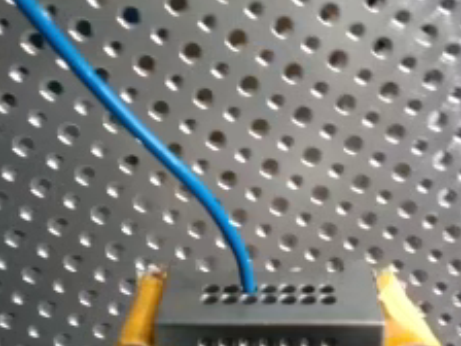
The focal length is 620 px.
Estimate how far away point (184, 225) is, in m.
0.293
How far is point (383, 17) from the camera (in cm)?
26.5
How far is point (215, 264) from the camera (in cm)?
30.3
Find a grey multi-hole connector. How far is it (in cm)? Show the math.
Pixel: (309, 318)
Opposite edges: (159, 309), (379, 309)
Size in the image = 379 − 159 = 220 px
Actual size ≈ 4.0 cm
Depth = focal length × actual size ÷ size in the image = 620 × 4.0 ÷ 220 = 11.3 cm
